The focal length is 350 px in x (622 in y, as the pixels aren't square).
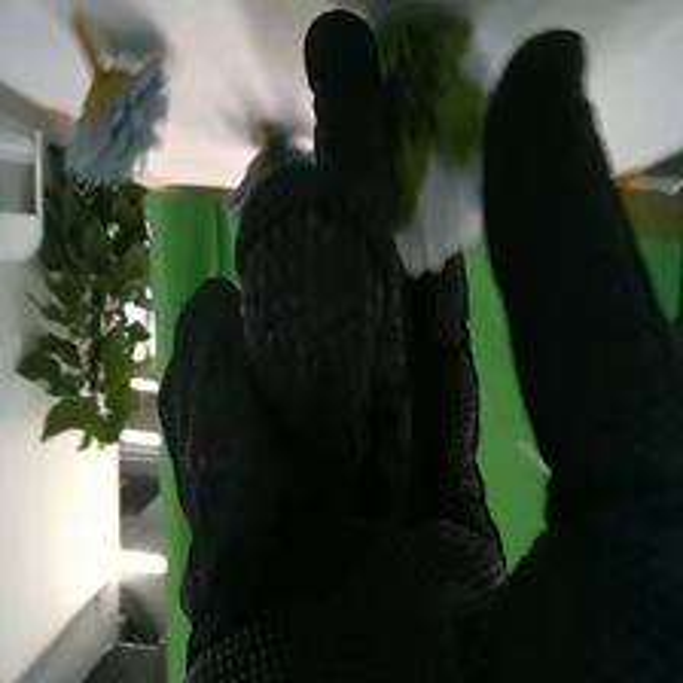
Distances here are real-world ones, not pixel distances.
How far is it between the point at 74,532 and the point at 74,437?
417 millimetres

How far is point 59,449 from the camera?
237.6 centimetres

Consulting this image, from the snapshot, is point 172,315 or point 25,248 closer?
point 172,315

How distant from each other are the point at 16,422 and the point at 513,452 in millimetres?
2740

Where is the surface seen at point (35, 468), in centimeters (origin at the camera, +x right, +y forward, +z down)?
(-201.2, 221.8, 47.2)

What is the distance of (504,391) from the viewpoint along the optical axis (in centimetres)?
106.8

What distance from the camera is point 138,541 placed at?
10.309ft

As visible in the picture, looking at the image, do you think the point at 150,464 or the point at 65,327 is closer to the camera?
the point at 65,327

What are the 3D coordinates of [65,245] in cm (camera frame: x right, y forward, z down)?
(-170.7, 208.6, -32.2)

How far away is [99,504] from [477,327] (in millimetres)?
3056

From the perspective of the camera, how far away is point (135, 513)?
10.316 ft

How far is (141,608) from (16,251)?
2.05 meters

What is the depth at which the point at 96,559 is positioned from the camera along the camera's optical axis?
109.20 inches

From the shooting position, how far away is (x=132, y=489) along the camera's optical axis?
3.21 meters

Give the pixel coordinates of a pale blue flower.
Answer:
(120, 126)

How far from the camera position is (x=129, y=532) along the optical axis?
10.293ft

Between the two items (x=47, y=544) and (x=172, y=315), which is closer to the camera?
(x=172, y=315)

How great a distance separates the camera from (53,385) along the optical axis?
2.19 m
